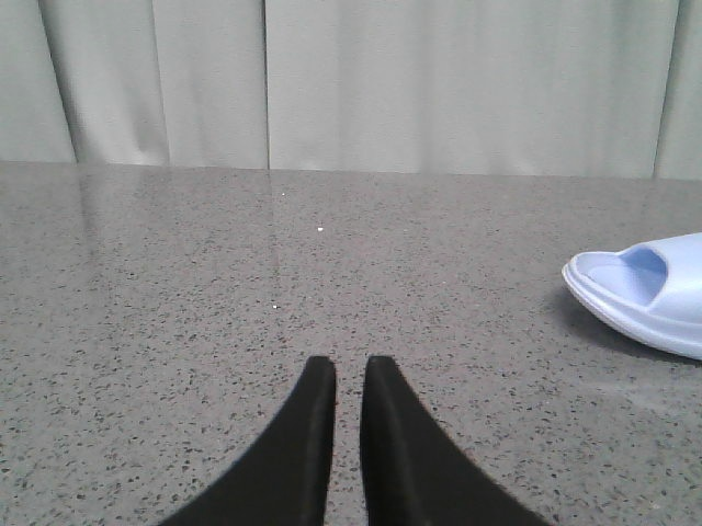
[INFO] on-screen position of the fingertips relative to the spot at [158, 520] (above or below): Above
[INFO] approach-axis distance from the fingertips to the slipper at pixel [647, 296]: 16.4cm
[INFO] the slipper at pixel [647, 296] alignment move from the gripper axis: Right by 16.1cm and down by 5.8cm
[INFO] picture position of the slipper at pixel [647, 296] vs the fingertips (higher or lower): Higher
